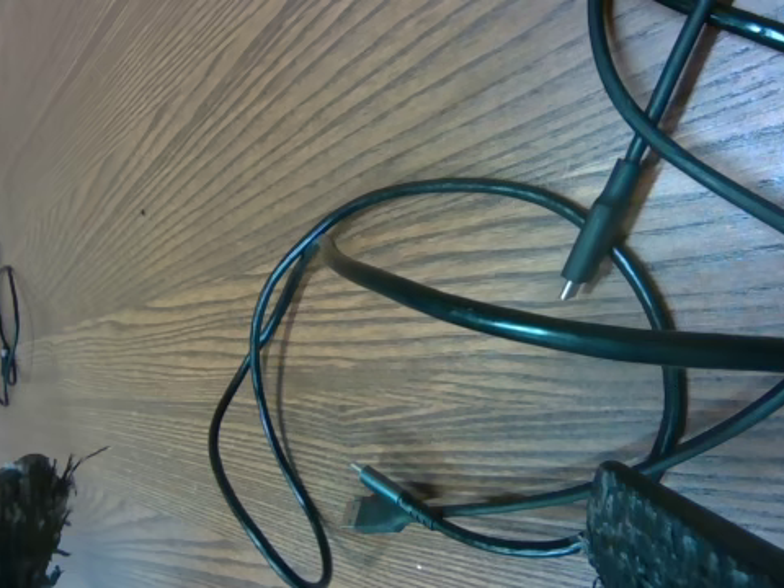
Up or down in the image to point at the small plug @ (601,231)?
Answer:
up
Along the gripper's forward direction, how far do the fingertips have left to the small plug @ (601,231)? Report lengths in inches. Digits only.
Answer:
2.5
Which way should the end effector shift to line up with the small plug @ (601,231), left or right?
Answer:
right
